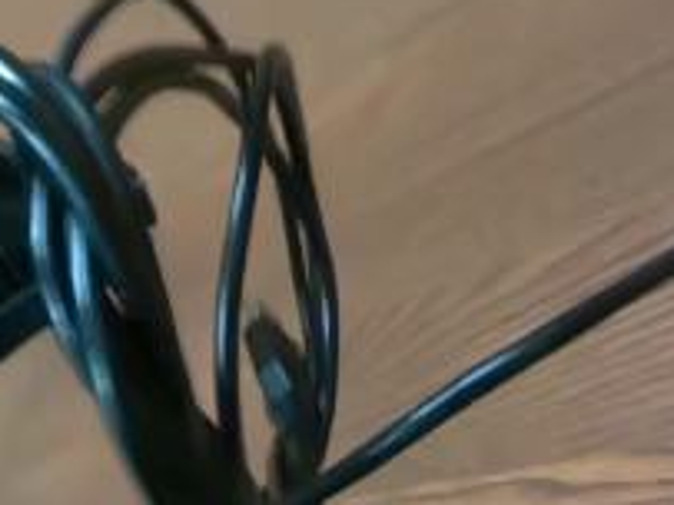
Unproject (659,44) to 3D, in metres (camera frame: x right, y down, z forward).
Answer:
(0.164, -0.109, 0.589)

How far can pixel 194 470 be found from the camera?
164mm

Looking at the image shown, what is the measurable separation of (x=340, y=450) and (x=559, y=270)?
6.50 inches

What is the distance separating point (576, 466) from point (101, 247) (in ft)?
1.262

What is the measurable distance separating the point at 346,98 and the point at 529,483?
42.0 cm

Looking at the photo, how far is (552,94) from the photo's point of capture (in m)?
0.642

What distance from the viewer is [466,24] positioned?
30.10 inches

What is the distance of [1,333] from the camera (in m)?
0.211

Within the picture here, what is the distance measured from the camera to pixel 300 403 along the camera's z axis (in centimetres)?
24.0

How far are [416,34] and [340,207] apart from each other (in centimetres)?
14.8

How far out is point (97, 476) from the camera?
87.7cm

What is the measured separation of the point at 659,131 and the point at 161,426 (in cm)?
44.7

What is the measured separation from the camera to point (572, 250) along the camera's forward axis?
565 mm

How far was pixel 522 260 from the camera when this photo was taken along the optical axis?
0.591 m

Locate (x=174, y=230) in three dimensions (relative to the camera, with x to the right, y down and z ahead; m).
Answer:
(-0.157, -0.020, 1.021)

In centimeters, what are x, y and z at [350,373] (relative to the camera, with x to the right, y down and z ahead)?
(0.5, 7.1, 66.6)

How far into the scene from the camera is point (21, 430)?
107.8 cm
